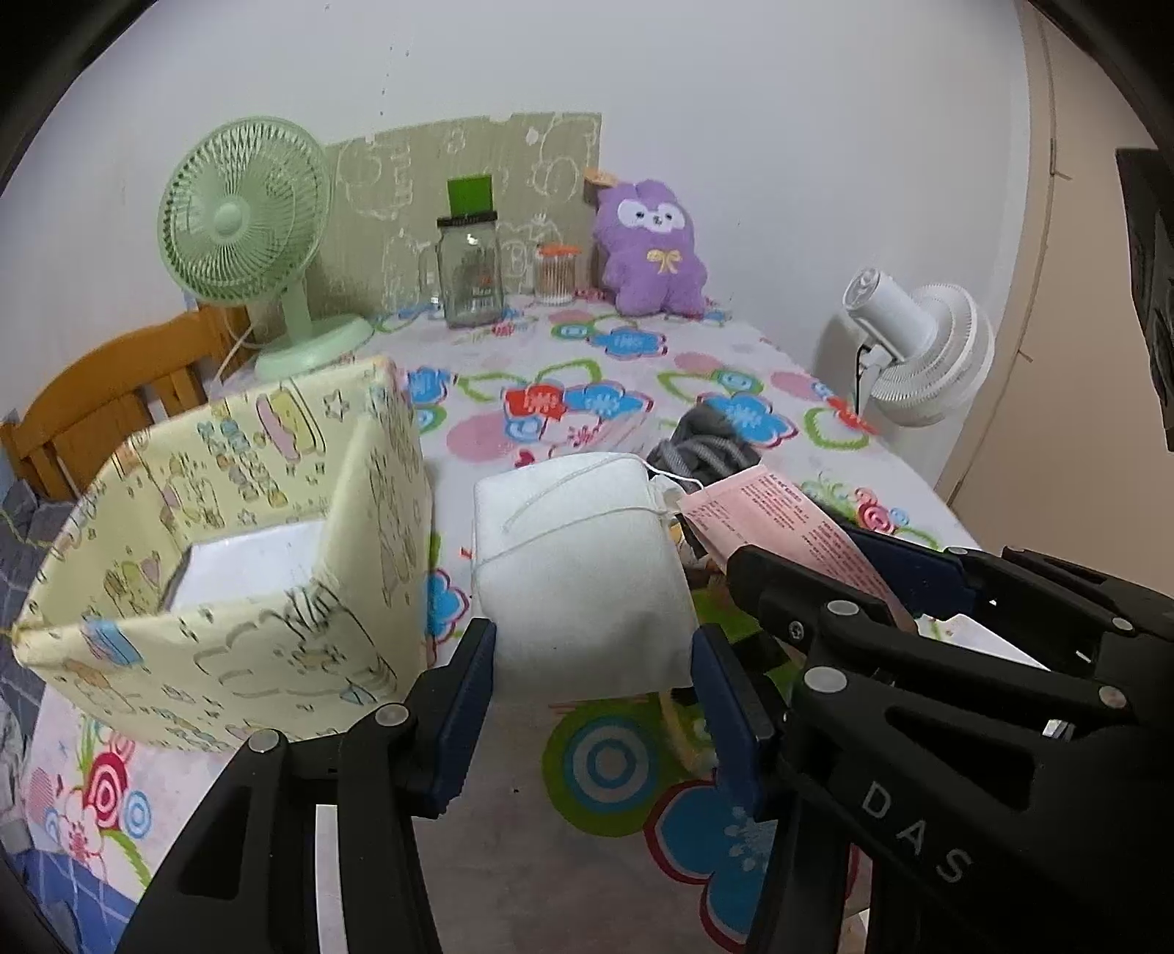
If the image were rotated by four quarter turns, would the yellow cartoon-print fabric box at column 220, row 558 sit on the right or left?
Left
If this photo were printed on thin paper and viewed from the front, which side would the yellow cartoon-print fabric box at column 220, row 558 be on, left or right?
Left
